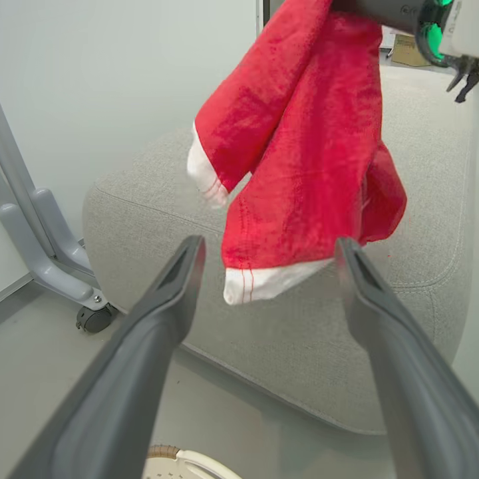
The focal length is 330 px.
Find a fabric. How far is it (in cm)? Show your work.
Position in the image: (288, 120)
Endpoints: (187, 163), (380, 134)
Apparent size = √((380 - 187)² + (163 - 134)²) = 195 px
Real size ≈ 12.8 cm
Distance = focal length × real size / apparent size = 330 × 12.8 / 195 = 21.7 cm
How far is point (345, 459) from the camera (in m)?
0.479
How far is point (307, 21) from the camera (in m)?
0.200
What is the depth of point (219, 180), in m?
0.216
